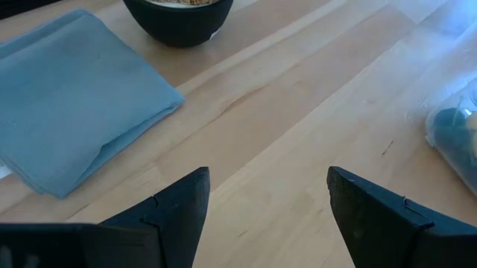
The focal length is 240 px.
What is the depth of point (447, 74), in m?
0.304
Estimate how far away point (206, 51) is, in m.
0.250
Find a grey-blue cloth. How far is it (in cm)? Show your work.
Pixel: (85, 95)
Endpoints: (19, 37), (113, 156)
Apparent size = √((113 - 19)² + (156 - 37)²) = 152 px
Real size ≈ 12.0 cm
Depth = focal length × real size / apparent size = 240 × 12.0 / 152 = 18.9 cm
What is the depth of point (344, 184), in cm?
8.6
